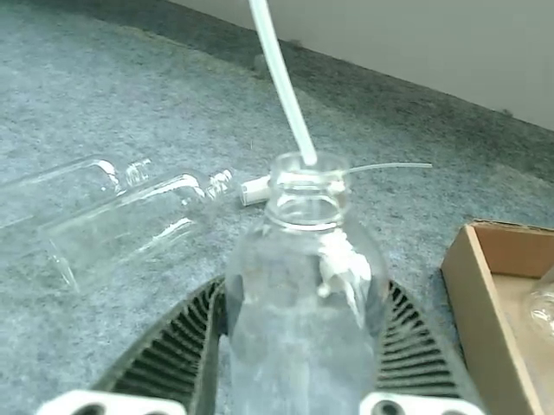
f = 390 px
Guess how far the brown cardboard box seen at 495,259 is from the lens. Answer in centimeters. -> It's 24.3cm away.
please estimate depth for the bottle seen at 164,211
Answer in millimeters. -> 264mm, roughly.
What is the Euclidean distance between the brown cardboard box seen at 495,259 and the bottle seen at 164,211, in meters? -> They're about 0.215m apart.
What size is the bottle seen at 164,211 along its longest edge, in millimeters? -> It's about 120mm long.
